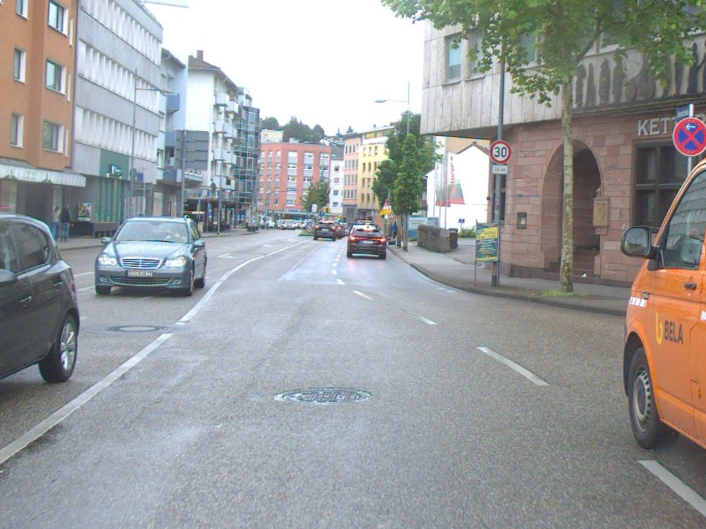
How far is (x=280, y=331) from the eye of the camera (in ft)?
47.8

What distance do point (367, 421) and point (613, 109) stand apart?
21289 millimetres

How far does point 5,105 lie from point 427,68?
1970 centimetres

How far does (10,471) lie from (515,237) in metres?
27.5

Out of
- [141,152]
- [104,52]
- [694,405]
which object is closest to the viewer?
[694,405]

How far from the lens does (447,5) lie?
2140cm

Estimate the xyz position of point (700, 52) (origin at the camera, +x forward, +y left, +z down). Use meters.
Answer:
(24.49, -8.10, -4.73)

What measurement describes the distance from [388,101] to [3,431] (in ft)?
196

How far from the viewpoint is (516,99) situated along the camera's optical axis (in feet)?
107

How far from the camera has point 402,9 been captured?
74.1 feet

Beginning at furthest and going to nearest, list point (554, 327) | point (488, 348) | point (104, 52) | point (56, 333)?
point (104, 52) > point (554, 327) > point (488, 348) > point (56, 333)

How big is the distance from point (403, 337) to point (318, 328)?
1.57 meters

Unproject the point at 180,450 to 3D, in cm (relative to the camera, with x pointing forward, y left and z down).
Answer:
(717, 109, 113)

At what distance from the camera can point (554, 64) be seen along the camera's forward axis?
83.6 feet

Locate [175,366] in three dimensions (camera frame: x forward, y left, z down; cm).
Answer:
(1099, 172, 95)

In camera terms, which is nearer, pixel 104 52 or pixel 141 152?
pixel 104 52

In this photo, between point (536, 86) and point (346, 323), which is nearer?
point (346, 323)

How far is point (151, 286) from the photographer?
67.4 feet

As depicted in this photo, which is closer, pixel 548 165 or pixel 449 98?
pixel 548 165

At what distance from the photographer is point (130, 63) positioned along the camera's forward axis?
2807 inches

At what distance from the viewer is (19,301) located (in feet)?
28.3

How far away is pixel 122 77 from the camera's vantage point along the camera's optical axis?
69.9 meters

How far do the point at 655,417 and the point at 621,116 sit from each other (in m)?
22.2
